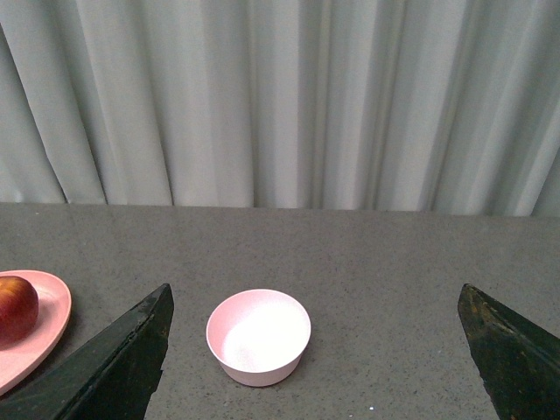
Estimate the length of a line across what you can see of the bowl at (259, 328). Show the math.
Real size ≈ 12.3 cm
Opposite edges: (234, 295), (288, 375)
Size in pixels = √((288 − 234)² + (375 − 295)²) = 97 px
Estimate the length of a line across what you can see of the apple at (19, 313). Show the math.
Real size ≈ 7.7 cm
Opposite edges: (19, 276), (19, 339)
Size in pixels = 339 − 276 = 63 px
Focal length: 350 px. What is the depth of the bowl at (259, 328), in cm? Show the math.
Depth = focal length × real size ÷ size in pixels = 350 × 12.3 ÷ 97 = 44.4 cm
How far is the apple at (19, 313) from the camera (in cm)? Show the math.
Depth = focal length × real size ÷ size in pixels = 350 × 7.7 ÷ 63 = 42.8 cm
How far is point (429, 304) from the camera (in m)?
0.498
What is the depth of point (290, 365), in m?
0.380
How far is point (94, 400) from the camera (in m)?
0.065
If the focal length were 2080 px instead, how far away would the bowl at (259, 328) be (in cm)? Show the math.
Depth = focal length × real size ÷ size in pixels = 2080 × 12.3 ÷ 97 = 263.8 cm
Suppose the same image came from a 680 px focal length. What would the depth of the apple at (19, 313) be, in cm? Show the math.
Depth = focal length × real size ÷ size in pixels = 680 × 7.7 ÷ 63 = 83.1 cm
